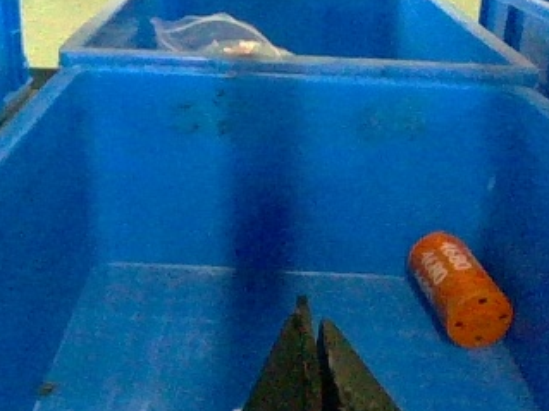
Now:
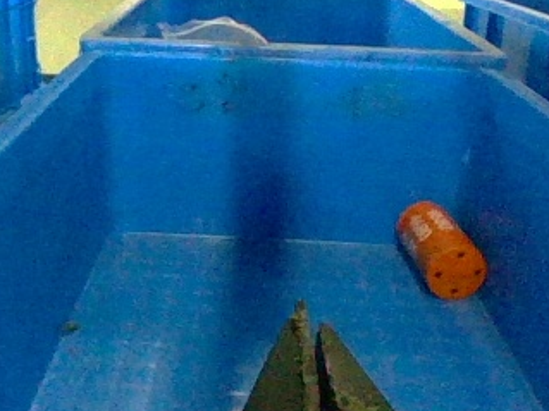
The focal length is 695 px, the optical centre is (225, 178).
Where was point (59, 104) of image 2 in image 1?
[32, 135]
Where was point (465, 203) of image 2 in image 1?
[488, 236]
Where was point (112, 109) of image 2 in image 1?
[95, 130]
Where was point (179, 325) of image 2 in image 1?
[170, 382]
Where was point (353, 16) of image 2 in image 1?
[361, 7]
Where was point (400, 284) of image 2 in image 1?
[416, 328]
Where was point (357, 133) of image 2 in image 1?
[369, 157]
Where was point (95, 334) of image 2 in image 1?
[75, 395]
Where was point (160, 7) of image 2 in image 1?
out of view
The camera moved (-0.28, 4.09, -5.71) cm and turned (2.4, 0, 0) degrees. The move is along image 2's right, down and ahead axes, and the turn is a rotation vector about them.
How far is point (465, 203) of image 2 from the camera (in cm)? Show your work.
Same point in image 1: (488, 236)
Lens distortion: small
Corrected for the turn = (488, 236) rotated by (-2.4, 0, 0) degrees = (489, 265)
Disparity in y = 265 − 203 = 62 px
Pixels from centre = 265 − 178 = 87 px
Depth = (focal length × move down − pixels from centre × move ahead) ÷ disparity = (695 × 4.09 − 87 × (-5.71)) ÷ 62 = (2842.55 − (-496.77)) ÷ 62 = 3339.32 ÷ 62 = 53.9 cm
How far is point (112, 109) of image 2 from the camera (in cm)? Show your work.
Same point in image 1: (95, 130)
Lens distortion: small
Corrected for the turn = (95, 130) rotated by (-2.4, 0, 0) degrees = (95, 159)
Disparity in y = 159 − 109 = 50 px
Pixels from centre = 159 − 178 = -19 px
Depth = (focal length × move down − pixels from centre × move ahead) ÷ disparity = (695 × 4.09 − (-19) × (-5.71)) ÷ 50 = (2842.55 − 108.49) ÷ 50 = 2734.06 ÷ 50 = 54.7 cm
